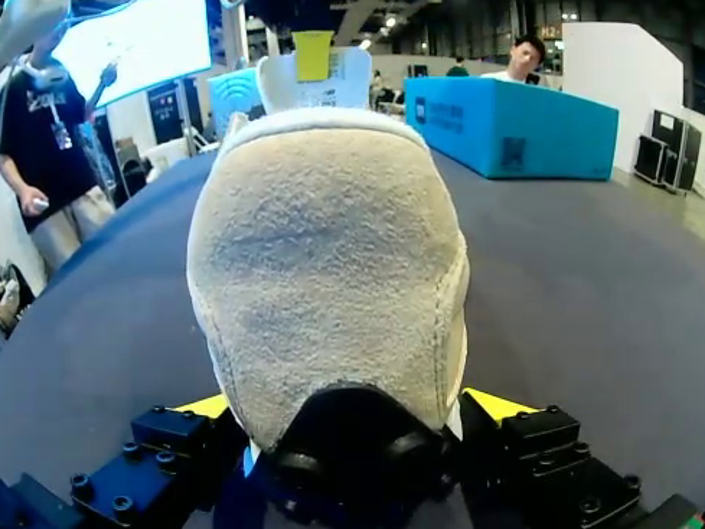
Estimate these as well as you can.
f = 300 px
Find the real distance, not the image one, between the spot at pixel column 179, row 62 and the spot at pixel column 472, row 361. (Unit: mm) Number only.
2044
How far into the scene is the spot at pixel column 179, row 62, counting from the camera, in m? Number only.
1.301
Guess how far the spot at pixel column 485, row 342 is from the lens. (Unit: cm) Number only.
15.1
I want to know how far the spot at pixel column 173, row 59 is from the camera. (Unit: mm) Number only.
1270
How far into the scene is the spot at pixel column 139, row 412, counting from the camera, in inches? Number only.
4.8
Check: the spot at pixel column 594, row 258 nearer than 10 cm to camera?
No
